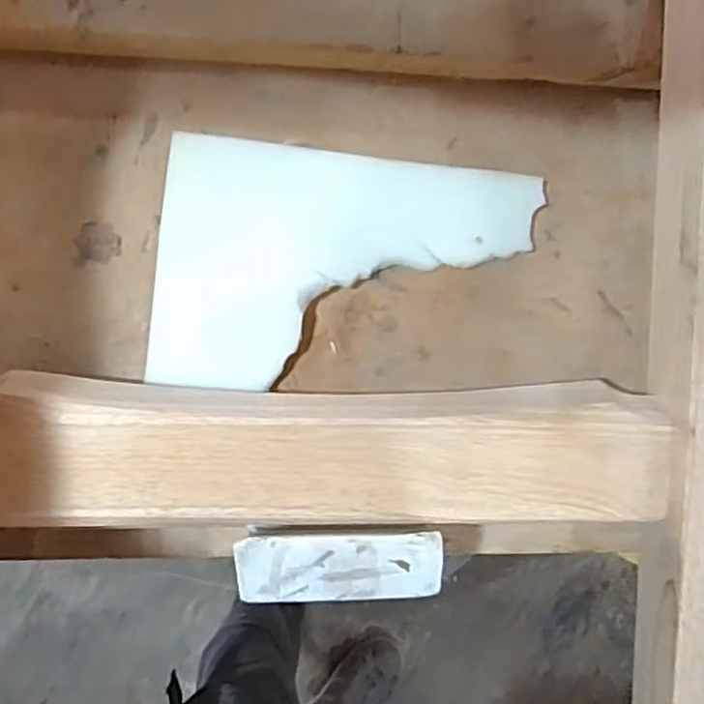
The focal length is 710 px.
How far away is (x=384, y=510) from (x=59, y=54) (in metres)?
0.36

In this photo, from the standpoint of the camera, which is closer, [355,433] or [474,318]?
[355,433]

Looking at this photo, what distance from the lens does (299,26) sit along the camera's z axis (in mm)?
466

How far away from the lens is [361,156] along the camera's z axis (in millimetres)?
471

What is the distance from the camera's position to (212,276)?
46.1 centimetres

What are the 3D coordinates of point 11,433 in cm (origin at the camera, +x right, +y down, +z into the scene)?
(-19.3, 4.6, 40.5)

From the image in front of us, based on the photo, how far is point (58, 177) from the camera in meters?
0.47

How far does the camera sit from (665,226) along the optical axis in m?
0.47

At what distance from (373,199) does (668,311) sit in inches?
8.09

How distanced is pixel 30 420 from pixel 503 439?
0.28 meters

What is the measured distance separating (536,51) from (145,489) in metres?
0.37

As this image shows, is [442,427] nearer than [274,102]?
Yes

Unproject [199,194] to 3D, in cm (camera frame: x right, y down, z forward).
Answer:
(-9.8, -10.1, 45.8)

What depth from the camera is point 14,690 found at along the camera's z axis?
1240 mm

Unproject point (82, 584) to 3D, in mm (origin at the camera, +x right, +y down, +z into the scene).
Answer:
(-476, 411, 1262)

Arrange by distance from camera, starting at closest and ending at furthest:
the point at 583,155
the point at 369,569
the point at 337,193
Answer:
the point at 369,569 < the point at 337,193 < the point at 583,155

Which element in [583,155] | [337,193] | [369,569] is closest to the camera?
[369,569]

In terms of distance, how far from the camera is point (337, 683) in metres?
1.26

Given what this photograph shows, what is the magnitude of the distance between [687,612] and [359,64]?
406mm

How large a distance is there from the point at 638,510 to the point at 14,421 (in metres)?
0.38

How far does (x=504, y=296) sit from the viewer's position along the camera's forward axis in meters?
0.49

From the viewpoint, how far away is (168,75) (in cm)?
47.5

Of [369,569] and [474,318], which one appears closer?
[369,569]
